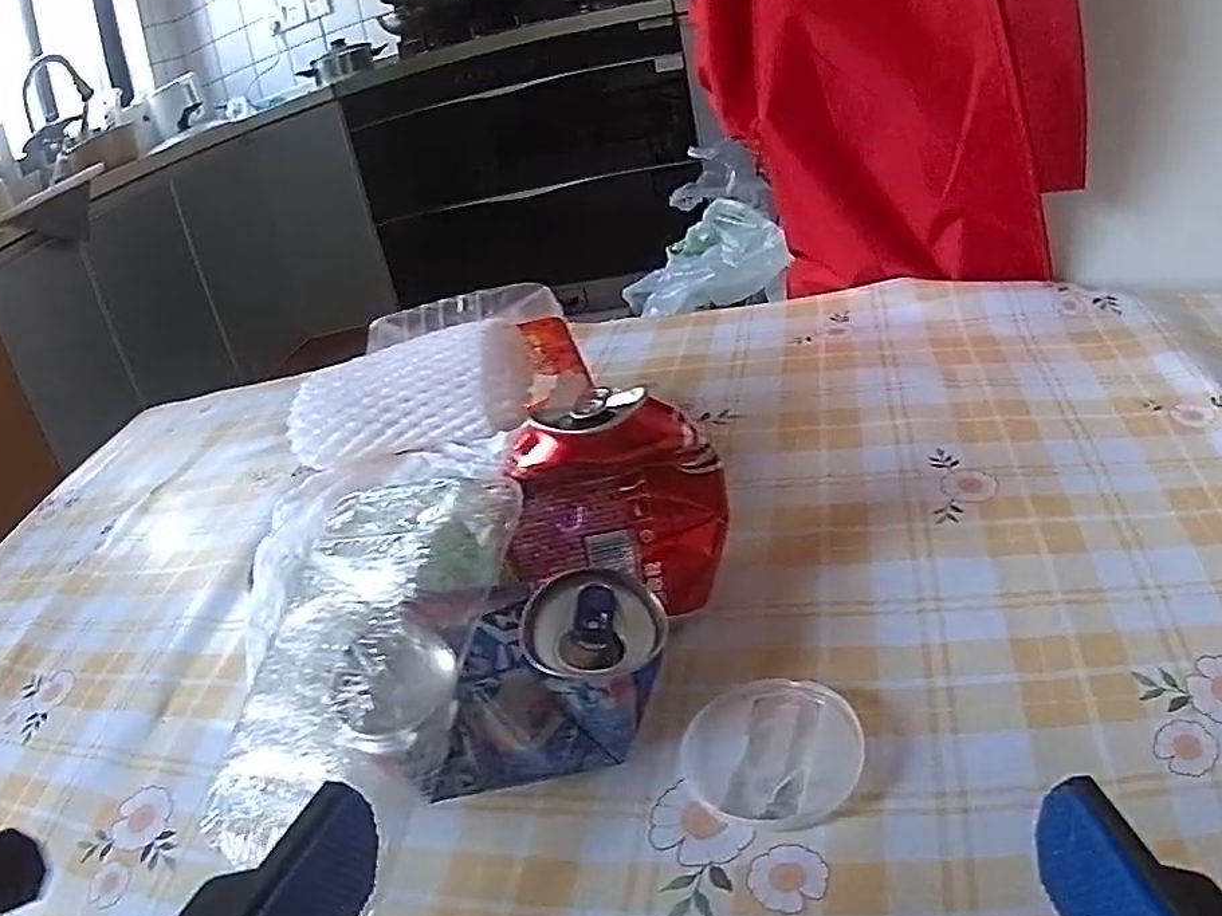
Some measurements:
Query: Measure the width of the crushed blue can at x=562, y=660 from the image. No need to be exact. Reply in plain English.
Result: About 3 inches, judging by the image.
Query: Let me check the distance from the red can at x=623, y=484 to the crushed blue can at x=562, y=660. No need to be exact. Reply in plain English.
Result: I get 3 inches.
